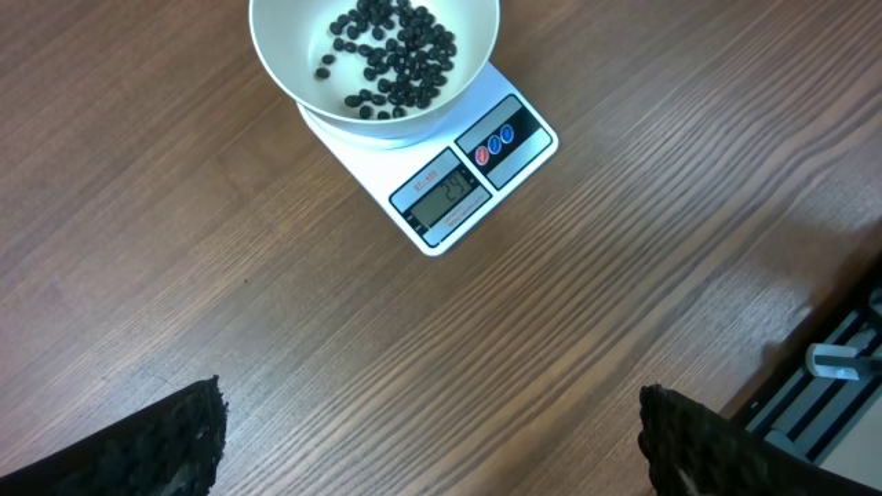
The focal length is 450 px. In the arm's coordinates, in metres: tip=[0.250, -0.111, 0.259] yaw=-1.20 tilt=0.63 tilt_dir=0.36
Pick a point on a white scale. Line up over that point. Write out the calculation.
White scale: at (438, 181)
Where the gripper would land: (437, 347)
Gap right in the image ≈ -0.001 m
Gap up in the image ≈ 0.133 m
Image right, in the arm's axes = (cos(yaw), sin(yaw)) = (cos(-1.20), sin(-1.20)) = (0.362, -0.932)
Image up, in the arm's axes = (-sin(yaw), cos(yaw)) = (0.932, 0.362)
Move = gap right × image right + gap up × image up = -0.001 × (0.362, -0.932) + 0.133 × (0.932, 0.362) = (0.124, 0.049) m
Target = tip + move = (0.250, -0.111) + (0.124, 0.049) = (0.374, -0.062) m
Distance to move = √(0.124² + 0.049²) = 0.133 m
Lined up already (within 0.02 m)? 0.133 ≥ 0.02, so no
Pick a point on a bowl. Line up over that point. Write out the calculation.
Bowl: at (292, 36)
Where the gripper would land: (437, 347)
Gap right in the image ≈ -0.111 m
Gap up in the image ≈ 0.230 m
Image right, in the arm's axes = (cos(yaw), sin(yaw)) = (cos(-1.20), sin(-1.20)) = (0.362, -0.932)
Image up, in the arm's axes = (-sin(yaw), cos(yaw)) = (0.932, 0.362)
Move = gap right × image right + gap up × image up = -0.111 × (0.362, -0.932) + 0.230 × (0.932, 0.362) = (0.174, 0.187) m
Target = tip + move = (0.250, -0.111) + (0.174, 0.187) = (0.424, 0.076) m
Distance to move = √(0.174² + 0.187²) = 0.255 m
Lined up already (within 0.02 m)? 0.255 ≥ 0.02, so no
